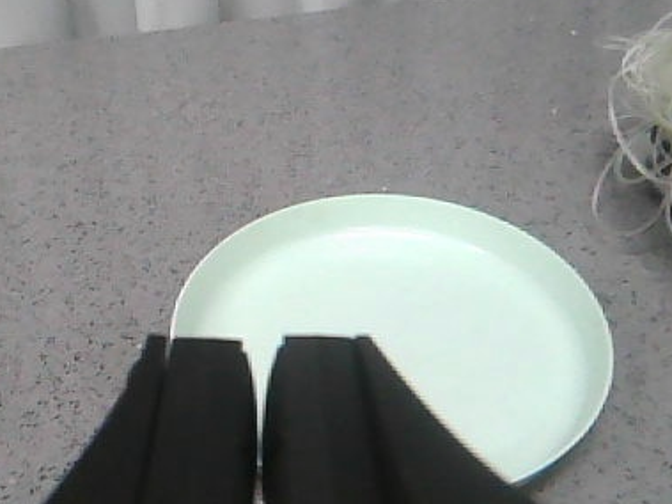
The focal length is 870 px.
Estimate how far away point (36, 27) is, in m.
0.679
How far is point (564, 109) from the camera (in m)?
0.551
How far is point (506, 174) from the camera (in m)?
0.494
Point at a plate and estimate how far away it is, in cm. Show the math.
Location: (488, 323)
Opposite edges: (198, 265), (610, 377)
Size in the image = √((610 - 198)² + (377 - 265)²) = 427 px
Actual size ≈ 18.2 cm
Depth = focal length · actual size / size in the image = 870 · 18.2 / 427 = 37.1 cm
